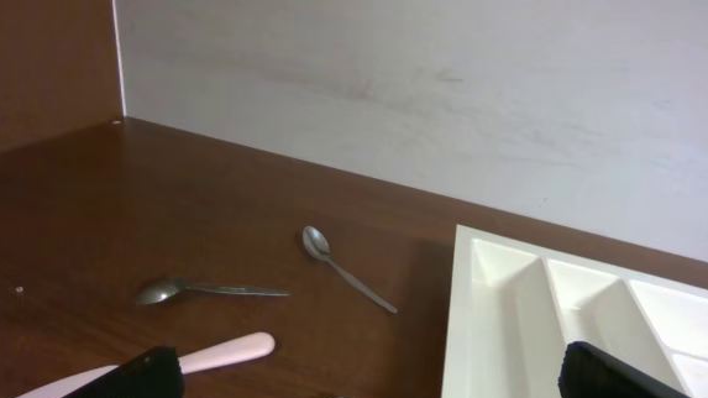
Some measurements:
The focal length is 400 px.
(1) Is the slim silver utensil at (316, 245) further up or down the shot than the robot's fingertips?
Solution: Up.
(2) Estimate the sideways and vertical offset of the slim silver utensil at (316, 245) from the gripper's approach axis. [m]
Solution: 0.063m left / 0.142m down.
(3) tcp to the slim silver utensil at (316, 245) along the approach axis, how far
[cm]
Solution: Roughly 31.3cm.
